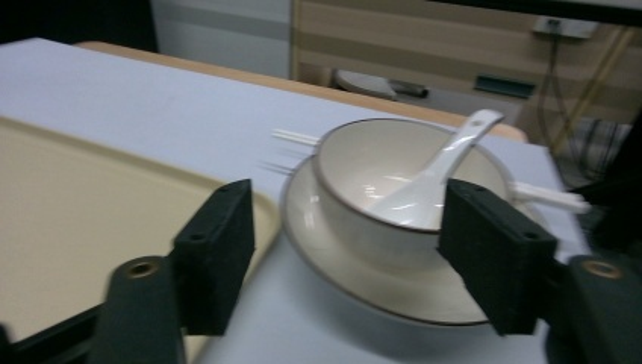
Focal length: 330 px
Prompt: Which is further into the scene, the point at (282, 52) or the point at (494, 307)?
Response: The point at (282, 52).

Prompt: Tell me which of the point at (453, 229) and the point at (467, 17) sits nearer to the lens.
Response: The point at (453, 229).

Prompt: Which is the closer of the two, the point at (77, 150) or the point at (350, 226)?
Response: The point at (350, 226).

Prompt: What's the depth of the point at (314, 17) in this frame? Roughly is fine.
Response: 132 centimetres.

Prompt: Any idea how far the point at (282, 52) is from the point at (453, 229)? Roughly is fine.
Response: 140 centimetres.

